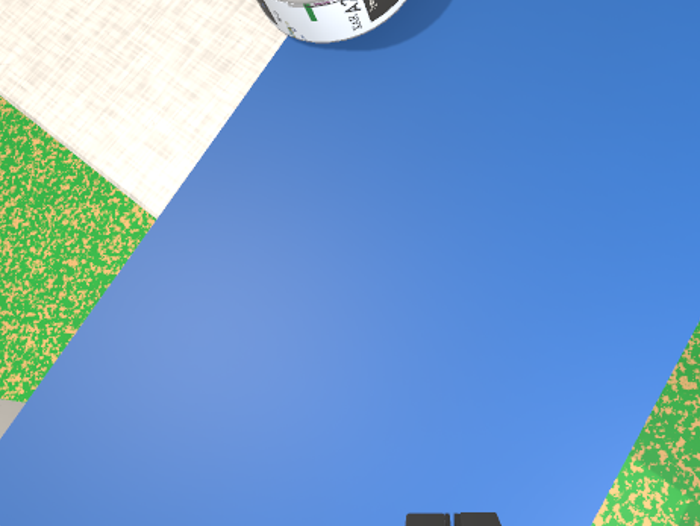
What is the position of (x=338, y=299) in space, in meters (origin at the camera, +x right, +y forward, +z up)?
(-0.004, 0.261, -0.016)

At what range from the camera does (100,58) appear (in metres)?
0.347

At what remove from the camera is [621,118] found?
0.824 feet

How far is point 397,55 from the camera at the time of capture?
0.294 meters

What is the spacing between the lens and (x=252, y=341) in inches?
10.48

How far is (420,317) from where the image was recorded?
0.248m

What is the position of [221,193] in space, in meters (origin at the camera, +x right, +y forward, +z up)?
(-0.059, 0.296, 0.032)

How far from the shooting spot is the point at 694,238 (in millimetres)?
226

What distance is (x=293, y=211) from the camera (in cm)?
28.2

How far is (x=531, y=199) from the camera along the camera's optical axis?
0.251 m

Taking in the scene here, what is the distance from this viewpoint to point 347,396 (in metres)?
0.246
